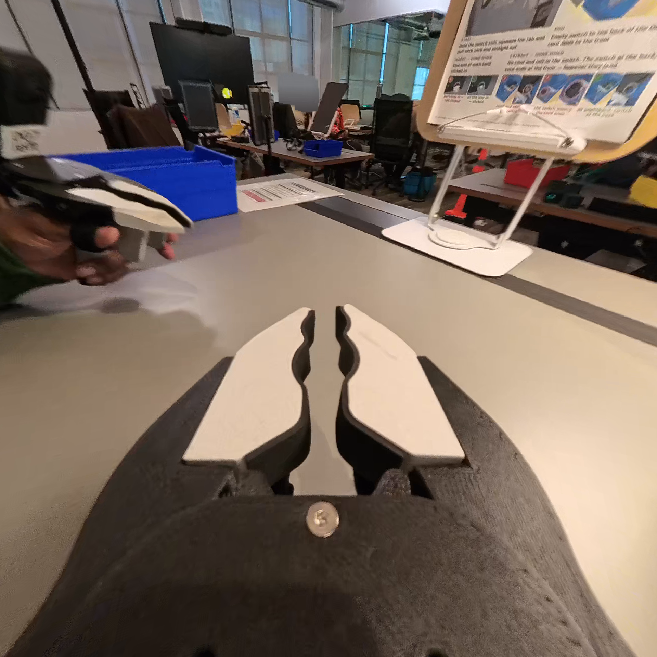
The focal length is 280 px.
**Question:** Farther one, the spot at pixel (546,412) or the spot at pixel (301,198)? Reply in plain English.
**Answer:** Comparing how far the spot at pixel (546,412) and the spot at pixel (301,198) are from the camera, the farther is the spot at pixel (301,198).

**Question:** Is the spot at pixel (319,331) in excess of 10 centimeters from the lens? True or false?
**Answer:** True.

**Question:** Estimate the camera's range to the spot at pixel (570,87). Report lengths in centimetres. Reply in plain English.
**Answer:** In this image, the depth of the spot at pixel (570,87) is roughly 35.6 centimeters.

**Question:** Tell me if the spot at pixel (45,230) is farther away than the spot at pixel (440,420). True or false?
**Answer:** True.

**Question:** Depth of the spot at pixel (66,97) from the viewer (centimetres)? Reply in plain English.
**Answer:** From the lens, the spot at pixel (66,97) is about 481.7 centimeters away.

